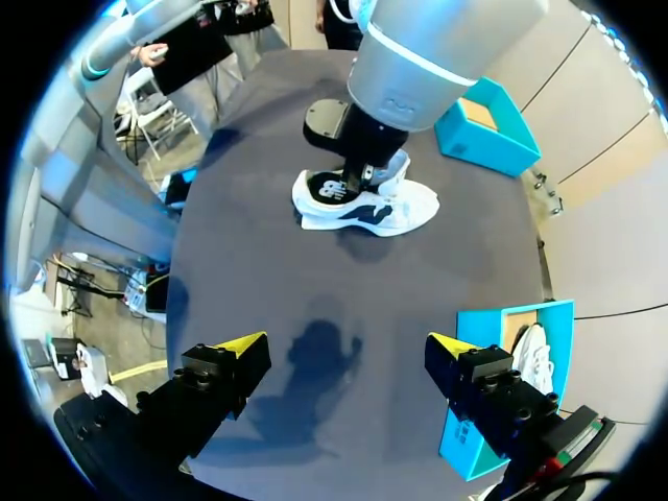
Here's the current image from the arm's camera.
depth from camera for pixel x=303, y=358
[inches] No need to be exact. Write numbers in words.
fifteen inches
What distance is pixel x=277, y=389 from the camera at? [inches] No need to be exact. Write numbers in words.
fourteen inches
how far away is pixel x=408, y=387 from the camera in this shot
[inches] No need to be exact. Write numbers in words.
fifteen inches
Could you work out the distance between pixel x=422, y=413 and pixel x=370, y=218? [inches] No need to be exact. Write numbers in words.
seventeen inches
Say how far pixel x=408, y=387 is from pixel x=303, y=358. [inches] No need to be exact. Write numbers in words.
nine inches
